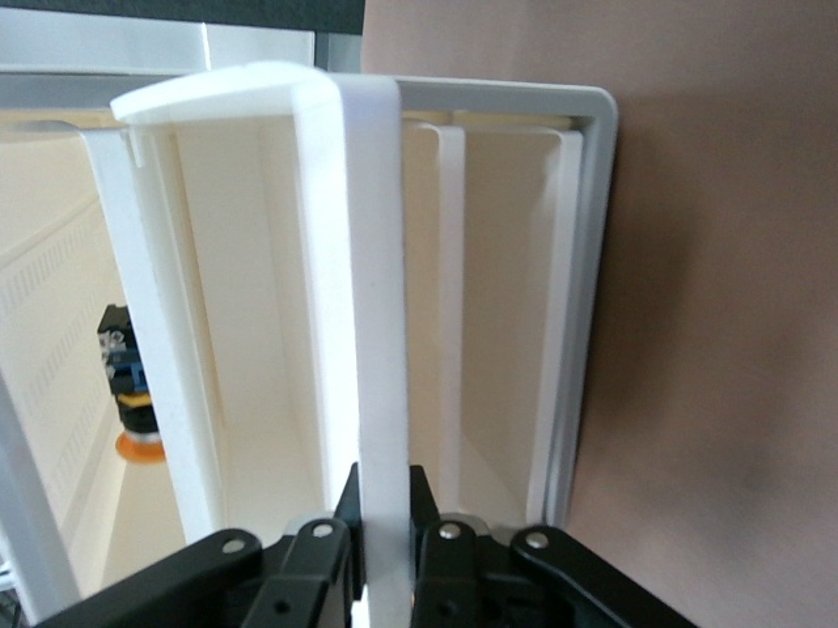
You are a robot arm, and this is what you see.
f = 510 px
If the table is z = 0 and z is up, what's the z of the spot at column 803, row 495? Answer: 0.0 inches
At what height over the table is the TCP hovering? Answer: 6.0 inches
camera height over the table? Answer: 7.6 inches
